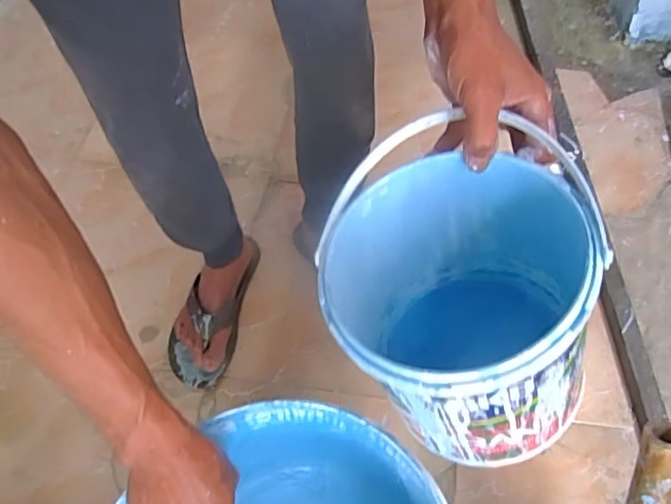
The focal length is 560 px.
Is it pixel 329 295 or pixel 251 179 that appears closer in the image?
pixel 329 295

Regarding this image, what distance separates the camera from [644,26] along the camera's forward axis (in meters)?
1.222

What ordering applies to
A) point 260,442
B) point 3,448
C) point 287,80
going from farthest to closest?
point 287,80, point 3,448, point 260,442

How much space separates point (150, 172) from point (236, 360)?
40.1cm

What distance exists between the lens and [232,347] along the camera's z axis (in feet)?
3.098

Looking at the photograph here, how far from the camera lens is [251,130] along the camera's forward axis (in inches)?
46.38

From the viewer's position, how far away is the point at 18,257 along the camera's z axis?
35.4 centimetres

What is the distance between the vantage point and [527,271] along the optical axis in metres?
0.507

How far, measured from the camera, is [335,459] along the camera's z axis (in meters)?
0.717

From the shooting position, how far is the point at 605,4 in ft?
4.409

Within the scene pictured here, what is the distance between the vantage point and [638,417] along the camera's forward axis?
828mm

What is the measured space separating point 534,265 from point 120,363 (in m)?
0.349

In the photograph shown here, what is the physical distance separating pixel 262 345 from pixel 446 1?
0.666m

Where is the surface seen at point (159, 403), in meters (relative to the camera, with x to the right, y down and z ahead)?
(-0.127, 0.110, 0.419)

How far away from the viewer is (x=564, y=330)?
1.009 feet

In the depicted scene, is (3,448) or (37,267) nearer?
(37,267)

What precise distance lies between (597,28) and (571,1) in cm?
12.4

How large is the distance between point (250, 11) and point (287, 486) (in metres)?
1.109

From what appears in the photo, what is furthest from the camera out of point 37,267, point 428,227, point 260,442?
point 260,442

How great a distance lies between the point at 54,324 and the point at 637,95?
1224mm

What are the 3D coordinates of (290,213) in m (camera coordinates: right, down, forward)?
(-0.085, -0.073, 1.078)

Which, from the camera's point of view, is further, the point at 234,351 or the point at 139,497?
the point at 234,351

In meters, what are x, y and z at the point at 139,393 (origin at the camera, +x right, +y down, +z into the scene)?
(-0.137, 0.099, 0.409)
